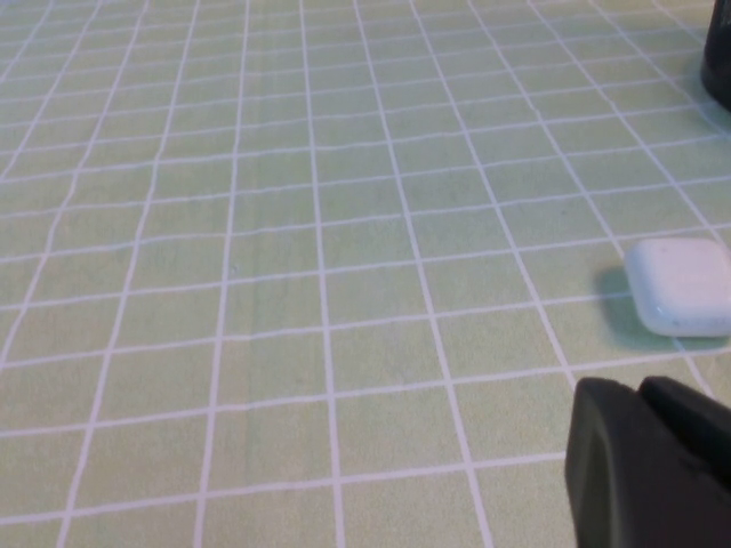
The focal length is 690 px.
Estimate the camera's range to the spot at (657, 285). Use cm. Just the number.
28.6
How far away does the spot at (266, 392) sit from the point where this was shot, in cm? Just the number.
28.4
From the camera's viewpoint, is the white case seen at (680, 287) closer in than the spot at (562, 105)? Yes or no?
yes
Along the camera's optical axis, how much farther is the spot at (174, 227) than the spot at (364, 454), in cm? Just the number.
11.7
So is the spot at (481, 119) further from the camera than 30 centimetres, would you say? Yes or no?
yes
